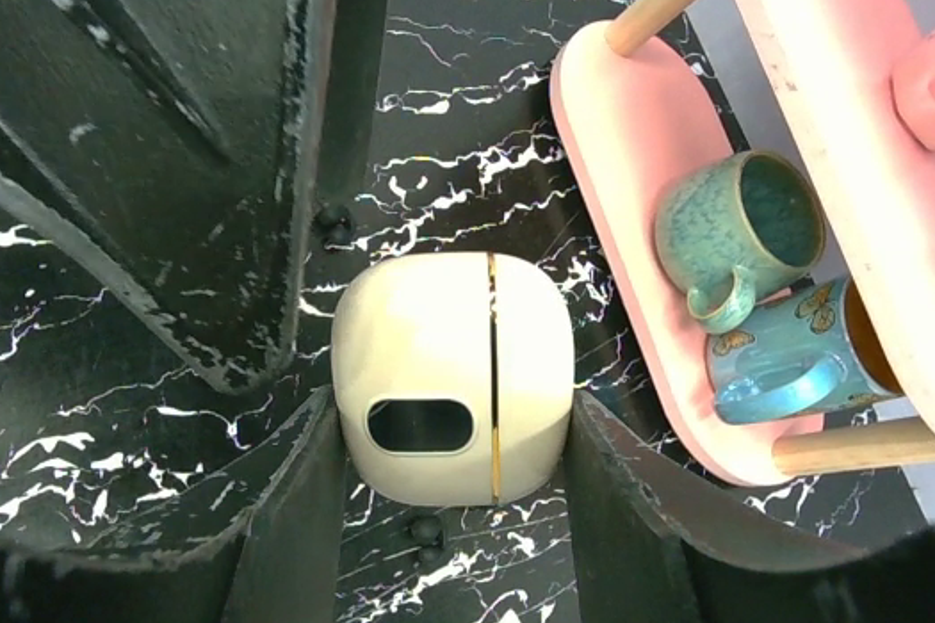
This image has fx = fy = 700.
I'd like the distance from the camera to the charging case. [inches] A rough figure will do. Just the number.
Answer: 5
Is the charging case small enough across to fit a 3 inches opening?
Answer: Yes.
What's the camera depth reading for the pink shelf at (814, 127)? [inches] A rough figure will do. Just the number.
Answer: 15
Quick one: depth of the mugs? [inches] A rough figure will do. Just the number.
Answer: 18
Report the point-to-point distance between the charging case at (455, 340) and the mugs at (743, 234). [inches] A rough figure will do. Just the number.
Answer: 15
